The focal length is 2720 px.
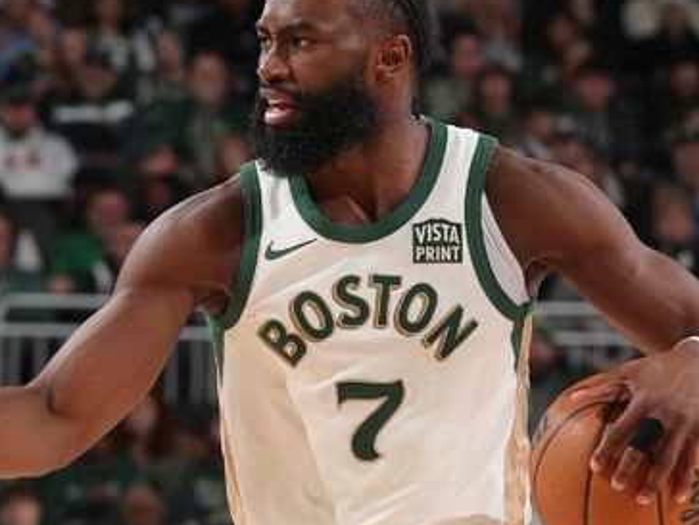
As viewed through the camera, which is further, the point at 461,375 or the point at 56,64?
the point at 56,64

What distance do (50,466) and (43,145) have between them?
8.64 metres

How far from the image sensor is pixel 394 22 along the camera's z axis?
527 centimetres

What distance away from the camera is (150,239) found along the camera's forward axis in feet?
17.1

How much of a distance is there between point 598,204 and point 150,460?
7.09 meters

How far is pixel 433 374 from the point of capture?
5.14 metres

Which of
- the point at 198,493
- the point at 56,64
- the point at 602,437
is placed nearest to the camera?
the point at 602,437

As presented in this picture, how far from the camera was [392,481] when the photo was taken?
5121 mm

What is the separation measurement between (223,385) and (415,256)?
1.51 ft

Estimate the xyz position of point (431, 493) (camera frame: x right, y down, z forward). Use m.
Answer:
(0.15, 0.43, 5.13)

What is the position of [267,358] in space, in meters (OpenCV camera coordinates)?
(-0.16, 0.18, 5.19)

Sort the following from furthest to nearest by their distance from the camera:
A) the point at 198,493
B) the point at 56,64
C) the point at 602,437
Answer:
1. the point at 56,64
2. the point at 198,493
3. the point at 602,437

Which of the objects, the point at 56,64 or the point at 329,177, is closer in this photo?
the point at 329,177

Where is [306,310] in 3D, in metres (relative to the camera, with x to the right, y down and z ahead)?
(-0.08, 0.09, 5.14)

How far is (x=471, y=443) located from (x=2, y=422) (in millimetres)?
888

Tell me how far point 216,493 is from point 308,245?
6855 mm

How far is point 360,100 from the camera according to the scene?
5181 mm

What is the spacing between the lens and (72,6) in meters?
14.6

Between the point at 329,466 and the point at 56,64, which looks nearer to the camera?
the point at 329,466

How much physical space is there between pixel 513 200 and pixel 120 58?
916 centimetres

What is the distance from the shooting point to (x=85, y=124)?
13923 mm

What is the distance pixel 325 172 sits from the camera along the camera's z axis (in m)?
5.27

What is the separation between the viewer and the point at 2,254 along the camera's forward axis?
12.9 m
